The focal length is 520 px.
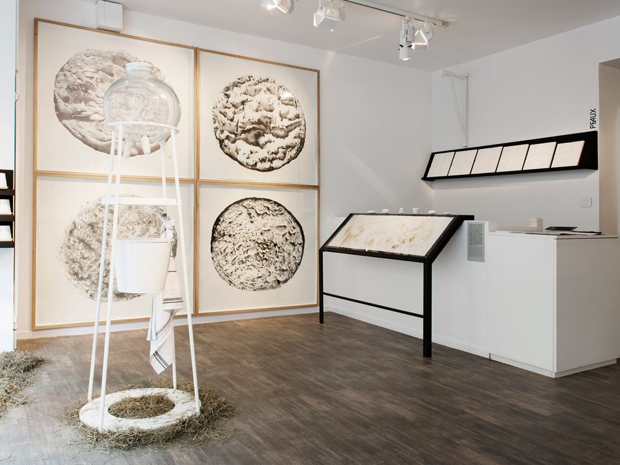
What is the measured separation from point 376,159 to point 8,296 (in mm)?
4504

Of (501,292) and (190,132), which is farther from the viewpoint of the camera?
(190,132)

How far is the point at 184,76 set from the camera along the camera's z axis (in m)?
5.39

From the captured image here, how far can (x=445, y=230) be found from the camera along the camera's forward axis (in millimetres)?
4442

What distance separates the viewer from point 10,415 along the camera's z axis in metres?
2.93

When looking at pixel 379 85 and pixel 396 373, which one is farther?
pixel 379 85

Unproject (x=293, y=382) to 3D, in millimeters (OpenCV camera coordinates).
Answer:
(-117, 1051, 3600)

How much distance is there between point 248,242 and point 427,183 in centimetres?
287

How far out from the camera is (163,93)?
9.13 ft

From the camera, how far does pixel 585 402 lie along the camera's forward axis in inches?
129

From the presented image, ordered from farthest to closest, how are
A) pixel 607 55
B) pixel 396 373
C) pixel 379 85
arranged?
1. pixel 379 85
2. pixel 607 55
3. pixel 396 373

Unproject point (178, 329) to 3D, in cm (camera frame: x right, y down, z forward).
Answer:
(-136, 100, 530)

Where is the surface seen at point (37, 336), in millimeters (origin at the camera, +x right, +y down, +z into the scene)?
(-2535, 970, 4736)

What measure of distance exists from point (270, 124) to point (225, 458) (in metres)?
4.18

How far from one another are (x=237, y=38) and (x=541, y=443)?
16.1 ft

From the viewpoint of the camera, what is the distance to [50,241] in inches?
187

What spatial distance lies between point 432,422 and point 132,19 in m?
4.62

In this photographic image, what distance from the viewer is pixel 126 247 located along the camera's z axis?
268cm

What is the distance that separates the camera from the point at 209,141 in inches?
218

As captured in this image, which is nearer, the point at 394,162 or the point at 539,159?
the point at 539,159

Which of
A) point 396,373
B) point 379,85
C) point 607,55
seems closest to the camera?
point 396,373

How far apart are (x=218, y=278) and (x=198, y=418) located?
9.40 ft

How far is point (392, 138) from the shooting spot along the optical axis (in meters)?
6.91
